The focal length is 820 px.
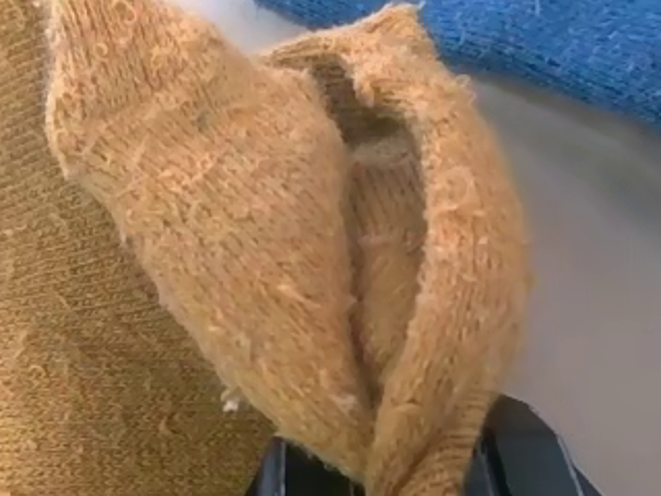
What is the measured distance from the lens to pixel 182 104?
79mm

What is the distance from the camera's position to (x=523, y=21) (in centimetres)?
10.8

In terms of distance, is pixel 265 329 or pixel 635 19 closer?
pixel 265 329

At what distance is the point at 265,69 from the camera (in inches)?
3.41

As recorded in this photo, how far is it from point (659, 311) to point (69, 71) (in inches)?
2.76

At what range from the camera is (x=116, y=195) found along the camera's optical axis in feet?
0.256

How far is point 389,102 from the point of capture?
0.080 m

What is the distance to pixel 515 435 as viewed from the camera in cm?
7.0

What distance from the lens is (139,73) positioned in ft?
0.263

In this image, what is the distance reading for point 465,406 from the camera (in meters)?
0.067

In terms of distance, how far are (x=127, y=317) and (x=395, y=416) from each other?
3.8 cm

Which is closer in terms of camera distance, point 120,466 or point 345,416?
point 345,416

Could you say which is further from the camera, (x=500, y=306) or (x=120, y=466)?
(x=120, y=466)

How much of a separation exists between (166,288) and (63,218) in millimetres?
22

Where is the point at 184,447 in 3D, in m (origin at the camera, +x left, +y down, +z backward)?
(0.016, 0.022, -0.089)

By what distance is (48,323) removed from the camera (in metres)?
0.092

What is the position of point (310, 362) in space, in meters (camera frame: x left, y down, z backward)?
(0.002, 0.010, -0.070)

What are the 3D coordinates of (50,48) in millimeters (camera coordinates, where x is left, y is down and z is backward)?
(28, -20, -82)

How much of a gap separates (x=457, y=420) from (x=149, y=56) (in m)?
0.045

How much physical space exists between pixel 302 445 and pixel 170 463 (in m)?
0.025
